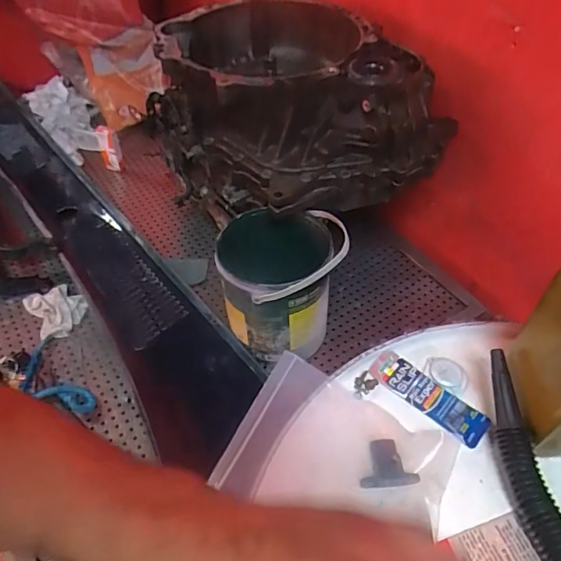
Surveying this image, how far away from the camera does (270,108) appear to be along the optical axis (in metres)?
0.772

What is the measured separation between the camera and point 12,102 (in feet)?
5.198

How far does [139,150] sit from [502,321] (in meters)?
1.057

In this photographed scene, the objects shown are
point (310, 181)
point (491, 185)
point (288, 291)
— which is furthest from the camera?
point (491, 185)

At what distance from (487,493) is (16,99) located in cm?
174.4

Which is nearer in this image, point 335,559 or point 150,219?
point 335,559

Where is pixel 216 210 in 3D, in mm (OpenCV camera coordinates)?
(-138, -150, 1037)

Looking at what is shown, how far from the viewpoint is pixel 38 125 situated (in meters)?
1.450

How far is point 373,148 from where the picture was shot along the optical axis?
0.750 m

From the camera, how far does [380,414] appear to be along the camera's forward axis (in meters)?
0.500

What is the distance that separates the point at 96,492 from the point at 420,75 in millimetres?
756

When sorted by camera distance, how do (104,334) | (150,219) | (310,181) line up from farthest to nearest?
(150,219)
(104,334)
(310,181)

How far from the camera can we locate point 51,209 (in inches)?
40.48

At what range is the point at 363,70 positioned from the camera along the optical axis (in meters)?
0.800

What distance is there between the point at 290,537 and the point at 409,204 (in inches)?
37.70

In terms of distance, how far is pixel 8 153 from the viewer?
1278mm

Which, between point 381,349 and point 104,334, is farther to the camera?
point 104,334

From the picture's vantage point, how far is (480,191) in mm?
999

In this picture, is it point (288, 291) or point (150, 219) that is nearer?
point (288, 291)

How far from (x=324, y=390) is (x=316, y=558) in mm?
314

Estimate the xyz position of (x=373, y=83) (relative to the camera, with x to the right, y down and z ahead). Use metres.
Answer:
(0.148, -0.315, 0.773)

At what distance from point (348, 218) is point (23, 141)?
0.943 metres

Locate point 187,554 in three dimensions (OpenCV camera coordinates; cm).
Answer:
(-3.9, 11.5, 20.4)
